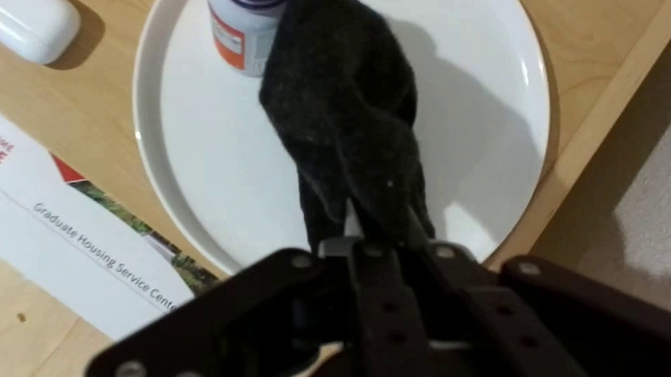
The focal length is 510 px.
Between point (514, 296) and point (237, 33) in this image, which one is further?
point (237, 33)

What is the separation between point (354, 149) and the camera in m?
0.146

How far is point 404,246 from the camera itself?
5.49 inches

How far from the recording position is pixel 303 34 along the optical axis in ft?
0.572

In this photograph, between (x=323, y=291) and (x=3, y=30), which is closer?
(x=323, y=291)

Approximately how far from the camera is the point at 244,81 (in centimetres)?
31.3

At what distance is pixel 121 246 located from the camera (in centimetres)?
33.8

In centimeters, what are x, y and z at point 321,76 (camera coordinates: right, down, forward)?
(-0.5, -3.6, 16.2)

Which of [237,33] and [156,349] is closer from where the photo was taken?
[156,349]

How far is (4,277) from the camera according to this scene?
325 mm

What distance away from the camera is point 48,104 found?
0.302 meters

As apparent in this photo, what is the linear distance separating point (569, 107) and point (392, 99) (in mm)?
213

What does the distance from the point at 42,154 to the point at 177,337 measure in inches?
11.58

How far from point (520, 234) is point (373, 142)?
22.9 cm

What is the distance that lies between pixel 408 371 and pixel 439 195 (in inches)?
10.33

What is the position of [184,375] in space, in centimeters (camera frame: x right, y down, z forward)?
(-2.5, 3.2, 8.5)

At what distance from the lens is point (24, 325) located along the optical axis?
0.326m
